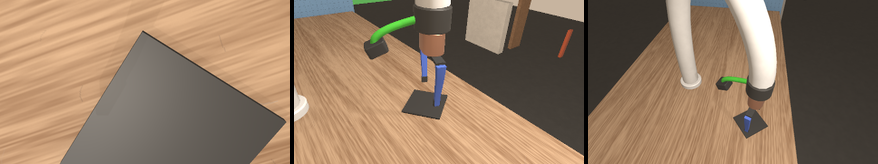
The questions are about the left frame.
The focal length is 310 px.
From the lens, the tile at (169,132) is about 6.6 inches away.
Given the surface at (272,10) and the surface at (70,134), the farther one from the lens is the surface at (70,134).
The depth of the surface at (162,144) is 6.7 inches.
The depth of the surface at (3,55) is 6.3 inches.
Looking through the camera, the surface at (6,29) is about 6.1 inches away.
